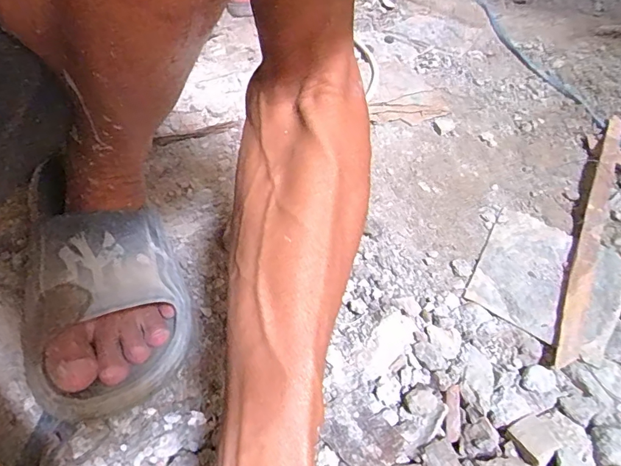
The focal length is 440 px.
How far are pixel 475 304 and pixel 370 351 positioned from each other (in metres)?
0.129

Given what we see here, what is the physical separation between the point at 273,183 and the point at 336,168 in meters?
0.037

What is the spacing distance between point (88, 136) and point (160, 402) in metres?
0.207

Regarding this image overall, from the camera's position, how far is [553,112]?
2.220 ft

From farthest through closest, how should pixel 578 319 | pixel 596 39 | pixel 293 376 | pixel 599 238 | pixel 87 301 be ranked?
pixel 596 39 → pixel 599 238 → pixel 578 319 → pixel 87 301 → pixel 293 376

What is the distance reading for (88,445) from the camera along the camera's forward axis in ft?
1.074

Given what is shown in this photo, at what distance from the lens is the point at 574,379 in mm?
393

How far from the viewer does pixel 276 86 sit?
251 mm

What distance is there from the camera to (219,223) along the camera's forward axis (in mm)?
486

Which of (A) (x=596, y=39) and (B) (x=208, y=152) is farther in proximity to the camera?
(A) (x=596, y=39)

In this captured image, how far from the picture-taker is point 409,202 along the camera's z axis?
1.755 feet

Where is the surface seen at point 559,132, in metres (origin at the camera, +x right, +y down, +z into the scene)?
(0.376, -0.153, 0.645)

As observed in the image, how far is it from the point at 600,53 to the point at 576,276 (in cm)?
50.0

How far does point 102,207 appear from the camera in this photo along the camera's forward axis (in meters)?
0.372

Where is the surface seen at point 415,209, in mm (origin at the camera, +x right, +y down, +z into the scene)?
(128, -29, 528)

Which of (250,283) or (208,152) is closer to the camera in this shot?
(250,283)

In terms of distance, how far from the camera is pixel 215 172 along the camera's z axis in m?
0.558

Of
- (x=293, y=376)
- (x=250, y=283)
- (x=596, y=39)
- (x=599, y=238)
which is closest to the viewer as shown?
(x=293, y=376)

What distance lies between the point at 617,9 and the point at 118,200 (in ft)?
3.888

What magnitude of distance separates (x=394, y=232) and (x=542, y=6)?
33.86 inches

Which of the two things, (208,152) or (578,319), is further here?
(208,152)

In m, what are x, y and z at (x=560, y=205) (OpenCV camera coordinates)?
(0.320, -0.035, 0.546)

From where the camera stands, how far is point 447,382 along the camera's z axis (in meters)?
0.378
